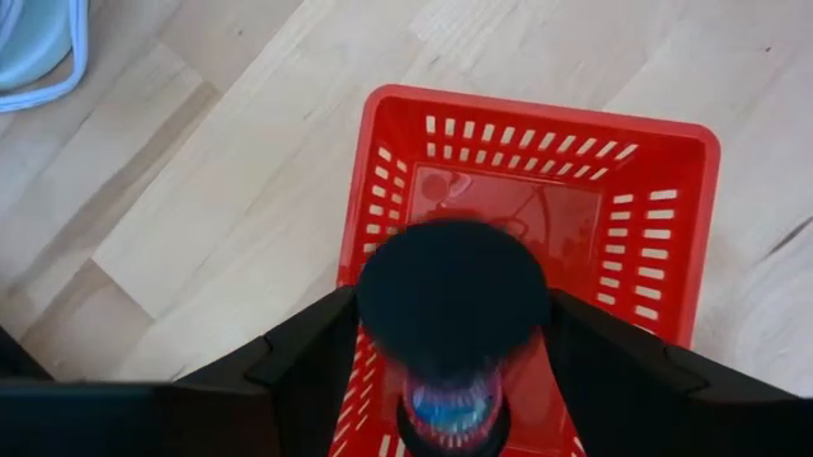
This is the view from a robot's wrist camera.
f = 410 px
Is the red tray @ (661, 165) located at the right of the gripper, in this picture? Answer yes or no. Yes.
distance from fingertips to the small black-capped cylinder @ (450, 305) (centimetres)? 2cm.
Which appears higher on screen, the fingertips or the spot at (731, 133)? The spot at (731, 133) is higher in the image.
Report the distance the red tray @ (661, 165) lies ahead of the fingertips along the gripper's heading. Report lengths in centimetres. Looks like 5cm.
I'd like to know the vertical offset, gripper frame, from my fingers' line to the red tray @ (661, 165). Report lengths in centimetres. 3cm up in the tool frame.
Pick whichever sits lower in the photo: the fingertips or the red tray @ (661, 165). In the photo, the fingertips appear lower than the red tray @ (661, 165).
